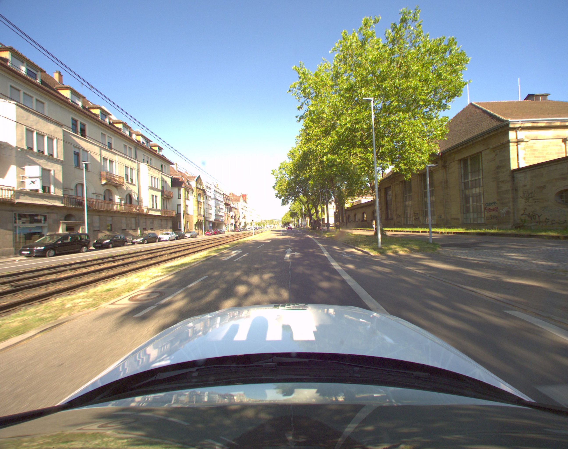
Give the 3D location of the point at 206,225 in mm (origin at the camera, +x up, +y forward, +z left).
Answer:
(-625, 64325, 24784)

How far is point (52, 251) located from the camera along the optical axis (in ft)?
55.6

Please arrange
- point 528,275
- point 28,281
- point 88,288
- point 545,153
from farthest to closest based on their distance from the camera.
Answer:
point 545,153 > point 28,281 > point 88,288 > point 528,275

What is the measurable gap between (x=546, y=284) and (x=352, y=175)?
39.6 ft

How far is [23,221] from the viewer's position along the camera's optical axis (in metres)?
19.0

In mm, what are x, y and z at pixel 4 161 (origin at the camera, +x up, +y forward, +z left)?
(5022, 17557, 23417)

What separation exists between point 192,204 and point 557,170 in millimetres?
58904

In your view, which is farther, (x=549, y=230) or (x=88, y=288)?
(x=549, y=230)

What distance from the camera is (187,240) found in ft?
131

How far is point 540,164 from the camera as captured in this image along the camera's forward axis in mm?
14274

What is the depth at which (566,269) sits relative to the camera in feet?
19.4

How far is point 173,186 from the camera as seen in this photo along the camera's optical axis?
50176 millimetres

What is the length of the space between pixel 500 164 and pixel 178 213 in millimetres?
54489

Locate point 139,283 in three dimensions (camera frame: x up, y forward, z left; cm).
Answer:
(-167, 600, 421)

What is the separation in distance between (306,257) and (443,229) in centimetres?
1777

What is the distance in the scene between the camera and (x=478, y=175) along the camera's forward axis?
62.8 ft

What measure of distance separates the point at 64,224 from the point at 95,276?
70.8ft

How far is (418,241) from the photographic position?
47.7 feet

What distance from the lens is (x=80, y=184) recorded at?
80.5 ft

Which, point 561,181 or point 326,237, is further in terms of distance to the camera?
point 326,237

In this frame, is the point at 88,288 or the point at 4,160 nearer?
the point at 88,288

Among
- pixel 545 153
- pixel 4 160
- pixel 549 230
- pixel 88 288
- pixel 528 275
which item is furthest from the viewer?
pixel 4 160

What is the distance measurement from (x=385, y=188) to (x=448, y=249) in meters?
27.4
